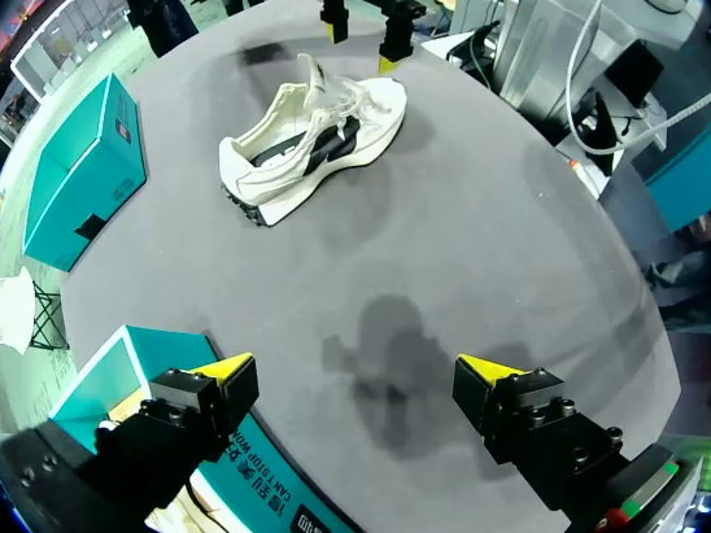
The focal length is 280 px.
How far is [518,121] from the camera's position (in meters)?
0.382

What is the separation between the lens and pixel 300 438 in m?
0.274

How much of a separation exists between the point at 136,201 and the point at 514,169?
25.38 inches

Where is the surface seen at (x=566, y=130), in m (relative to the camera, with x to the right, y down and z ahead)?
(0.694, -0.452, 0.625)

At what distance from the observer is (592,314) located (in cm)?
29.1

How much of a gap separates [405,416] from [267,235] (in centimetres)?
27.9

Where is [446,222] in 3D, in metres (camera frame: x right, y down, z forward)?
(0.117, -0.057, 0.336)

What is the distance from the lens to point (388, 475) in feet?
0.845

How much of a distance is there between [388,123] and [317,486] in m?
0.479

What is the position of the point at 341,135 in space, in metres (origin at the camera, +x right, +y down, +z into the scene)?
(-0.018, -0.157, 0.304)

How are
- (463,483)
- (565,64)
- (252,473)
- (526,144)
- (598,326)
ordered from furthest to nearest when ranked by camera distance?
1. (565,64)
2. (526,144)
3. (598,326)
4. (463,483)
5. (252,473)

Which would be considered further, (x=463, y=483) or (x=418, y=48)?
(x=418, y=48)

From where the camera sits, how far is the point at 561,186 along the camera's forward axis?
1.135 feet

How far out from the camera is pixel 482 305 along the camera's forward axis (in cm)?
30.7

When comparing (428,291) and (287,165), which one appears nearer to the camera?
(287,165)

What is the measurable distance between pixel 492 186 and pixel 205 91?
590 mm

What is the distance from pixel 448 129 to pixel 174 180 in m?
0.458

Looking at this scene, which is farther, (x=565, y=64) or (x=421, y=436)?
(x=565, y=64)

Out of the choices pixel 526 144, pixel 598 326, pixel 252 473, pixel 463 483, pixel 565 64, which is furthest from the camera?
pixel 565 64

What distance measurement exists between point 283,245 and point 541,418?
32.2cm

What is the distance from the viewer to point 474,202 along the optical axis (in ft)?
1.122

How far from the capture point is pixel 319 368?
0.297m

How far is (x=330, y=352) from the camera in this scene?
30.1cm
